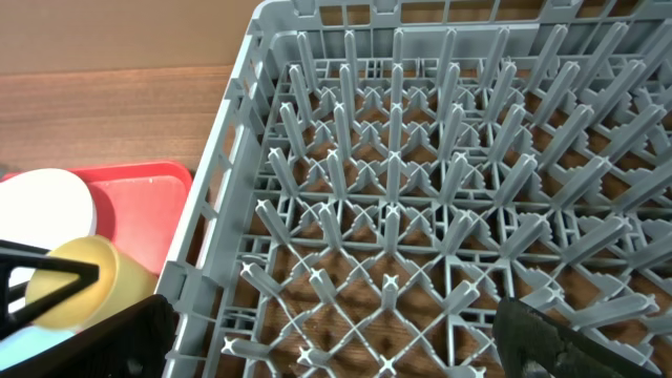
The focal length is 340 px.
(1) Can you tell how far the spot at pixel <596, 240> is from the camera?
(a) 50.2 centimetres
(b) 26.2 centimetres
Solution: (b)
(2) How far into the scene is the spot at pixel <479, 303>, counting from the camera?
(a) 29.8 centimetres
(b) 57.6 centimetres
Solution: (a)
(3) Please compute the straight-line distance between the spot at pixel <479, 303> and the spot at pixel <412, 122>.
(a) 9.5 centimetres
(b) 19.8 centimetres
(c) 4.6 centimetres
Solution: (b)
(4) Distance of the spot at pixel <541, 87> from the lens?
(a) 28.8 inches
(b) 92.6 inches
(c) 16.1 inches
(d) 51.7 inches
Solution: (c)
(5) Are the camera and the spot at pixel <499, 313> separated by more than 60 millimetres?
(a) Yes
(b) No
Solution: (a)
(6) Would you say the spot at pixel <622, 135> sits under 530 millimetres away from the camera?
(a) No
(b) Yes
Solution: (b)
